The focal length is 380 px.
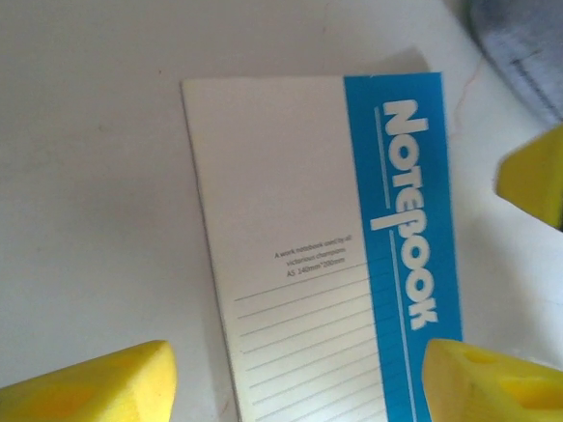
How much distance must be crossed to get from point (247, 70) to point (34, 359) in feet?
0.451

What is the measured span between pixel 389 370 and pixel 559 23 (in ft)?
0.691

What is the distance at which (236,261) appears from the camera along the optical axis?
0.163 meters

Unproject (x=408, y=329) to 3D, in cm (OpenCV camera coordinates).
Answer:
(6.9, 6.4, 20.2)

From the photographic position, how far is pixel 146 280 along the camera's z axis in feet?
0.490

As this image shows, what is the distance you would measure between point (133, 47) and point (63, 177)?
0.055 meters

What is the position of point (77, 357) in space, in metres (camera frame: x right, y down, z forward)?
(-0.075, 0.054, 0.141)

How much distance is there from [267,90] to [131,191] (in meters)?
0.072

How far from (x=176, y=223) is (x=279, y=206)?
4.5 cm

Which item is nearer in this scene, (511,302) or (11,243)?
(11,243)

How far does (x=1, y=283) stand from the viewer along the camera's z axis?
131mm

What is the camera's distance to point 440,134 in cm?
20.8

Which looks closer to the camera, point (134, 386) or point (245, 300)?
point (134, 386)

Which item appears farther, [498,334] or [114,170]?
[498,334]

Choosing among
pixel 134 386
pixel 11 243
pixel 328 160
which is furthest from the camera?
pixel 328 160

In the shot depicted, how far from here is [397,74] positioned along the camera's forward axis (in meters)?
0.195

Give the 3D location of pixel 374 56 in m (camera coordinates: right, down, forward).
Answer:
(0.046, -0.077, 0.189)

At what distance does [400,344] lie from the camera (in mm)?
200

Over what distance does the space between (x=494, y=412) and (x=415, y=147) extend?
0.161m

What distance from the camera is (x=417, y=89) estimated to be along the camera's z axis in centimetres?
20.1

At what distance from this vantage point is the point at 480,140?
0.722 ft

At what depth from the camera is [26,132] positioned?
0.133 metres

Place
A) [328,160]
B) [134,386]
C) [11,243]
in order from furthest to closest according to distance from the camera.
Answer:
[328,160] > [11,243] > [134,386]
